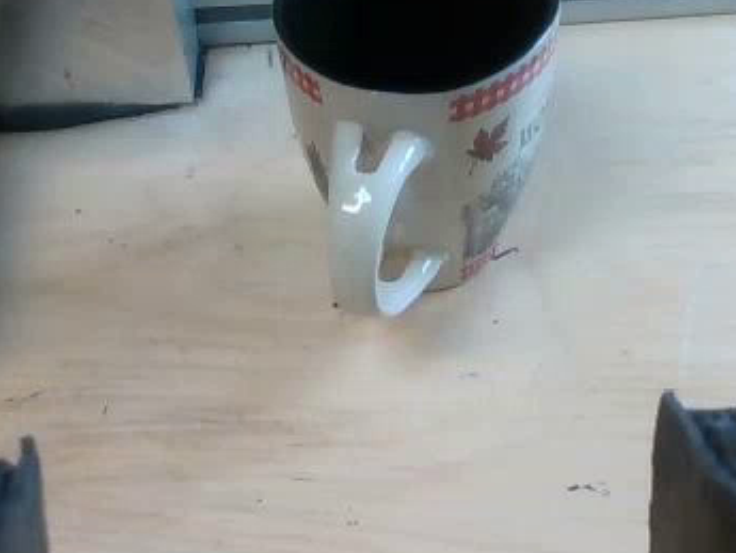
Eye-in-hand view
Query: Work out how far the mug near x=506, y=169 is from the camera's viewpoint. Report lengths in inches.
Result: 15.2 in
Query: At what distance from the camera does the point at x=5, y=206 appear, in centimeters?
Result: 46.9 cm
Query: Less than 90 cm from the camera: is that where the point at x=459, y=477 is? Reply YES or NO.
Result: YES
